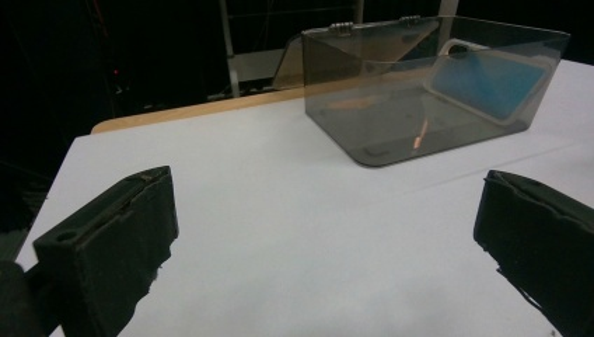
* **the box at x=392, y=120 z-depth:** 10.4 inches
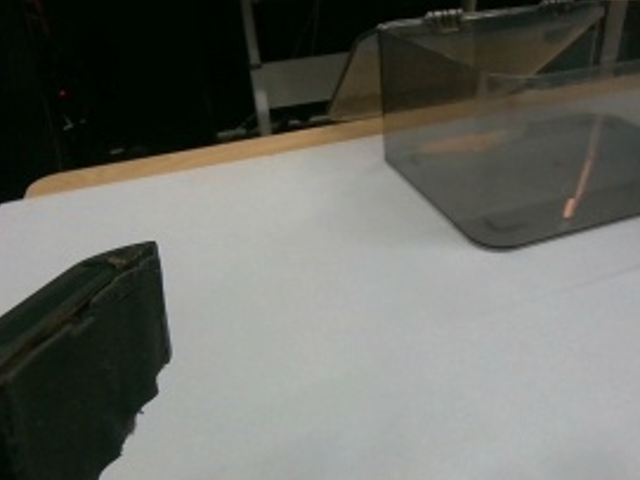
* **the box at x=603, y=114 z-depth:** 9.9 inches
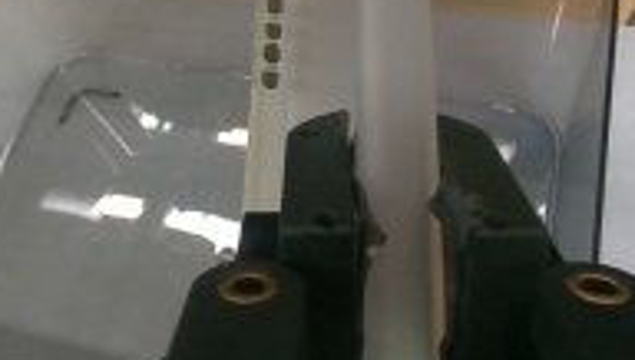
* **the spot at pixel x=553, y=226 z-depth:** 9.8 inches
